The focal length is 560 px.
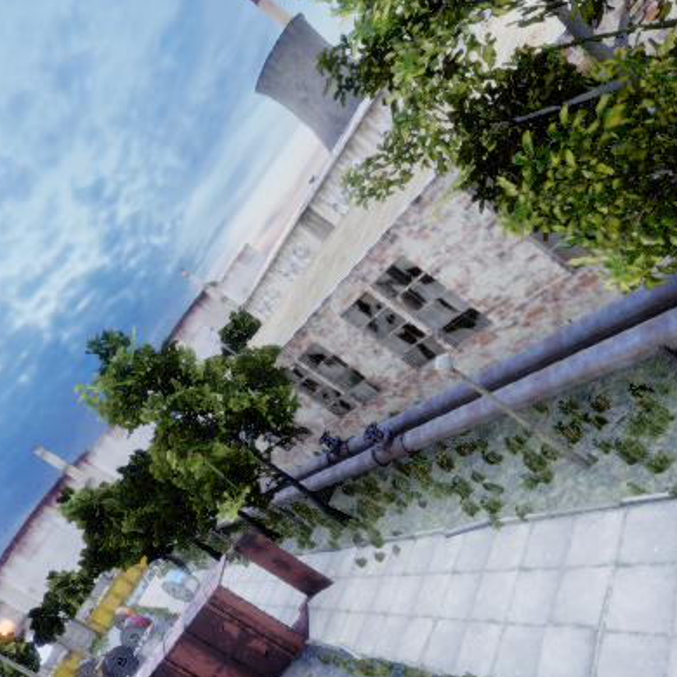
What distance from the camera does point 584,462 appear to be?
404 inches

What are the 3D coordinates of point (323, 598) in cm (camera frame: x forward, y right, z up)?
(1622, -49, -789)

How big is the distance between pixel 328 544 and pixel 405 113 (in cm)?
1589

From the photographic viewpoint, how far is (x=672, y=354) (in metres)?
9.12

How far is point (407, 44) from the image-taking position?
17.8 ft

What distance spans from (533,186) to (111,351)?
1346 cm

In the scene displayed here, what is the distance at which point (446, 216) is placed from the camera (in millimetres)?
13296

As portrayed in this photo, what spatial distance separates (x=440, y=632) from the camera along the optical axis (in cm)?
1074

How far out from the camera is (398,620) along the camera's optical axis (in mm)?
12197

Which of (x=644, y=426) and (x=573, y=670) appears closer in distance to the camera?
(x=573, y=670)

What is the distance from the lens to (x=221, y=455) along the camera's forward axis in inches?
675

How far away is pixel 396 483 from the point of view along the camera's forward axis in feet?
53.7

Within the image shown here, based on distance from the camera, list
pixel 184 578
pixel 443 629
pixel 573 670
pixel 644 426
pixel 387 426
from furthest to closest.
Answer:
pixel 184 578 → pixel 387 426 → pixel 443 629 → pixel 644 426 → pixel 573 670

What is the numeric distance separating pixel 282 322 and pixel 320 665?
1382 centimetres

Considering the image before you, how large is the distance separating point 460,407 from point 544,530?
3.82 meters

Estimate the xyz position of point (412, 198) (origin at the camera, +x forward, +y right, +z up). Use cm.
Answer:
(1322, 162, 313)

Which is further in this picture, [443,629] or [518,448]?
[518,448]

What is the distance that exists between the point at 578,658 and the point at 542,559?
2041mm

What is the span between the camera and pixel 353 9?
15.5 ft

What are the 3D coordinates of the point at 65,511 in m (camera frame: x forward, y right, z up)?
(46.16, -24.26, -15.36)

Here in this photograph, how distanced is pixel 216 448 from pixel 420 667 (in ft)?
31.2

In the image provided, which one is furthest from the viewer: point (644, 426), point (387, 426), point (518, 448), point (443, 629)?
point (387, 426)

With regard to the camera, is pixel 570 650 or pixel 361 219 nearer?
pixel 570 650
